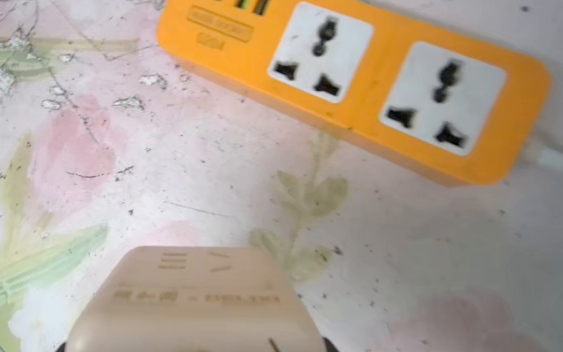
**does the cream cube-shaped plug at [193, 314] exceed 0.1 m in distance from the camera**
No.

**Depth estimate for the spot at pixel [113, 178], please.**
It's roughly 0.198 m from the lens.

**Does the spot at pixel [561, 258] appear deeper in the image than the spot at pixel [526, 93]?**
Yes.

**Can you tell how far the spot at pixel [466, 197] is from the camera?**
Estimated at 0.189 m.

**Would you say the spot at pixel [23, 260] lies more than 0.1 m from where the camera is?**
Yes.

**The cream cube-shaped plug at [193, 314] to the spot at pixel [166, 228], how far?**
About 0.130 m apart.

